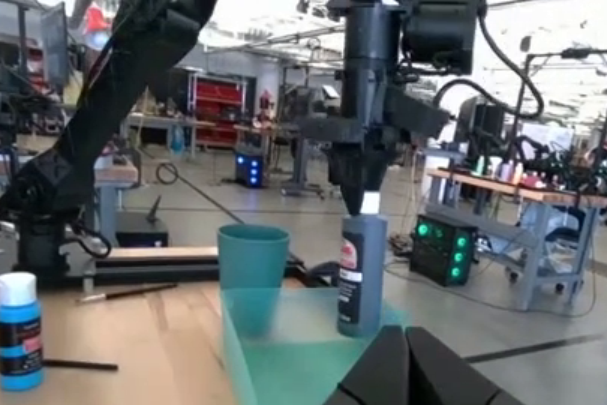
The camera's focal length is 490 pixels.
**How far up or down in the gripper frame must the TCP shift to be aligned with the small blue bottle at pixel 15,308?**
The gripper should go 12.1 centimeters down.

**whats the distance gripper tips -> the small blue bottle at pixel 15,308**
About 42.2 centimeters straight-line.

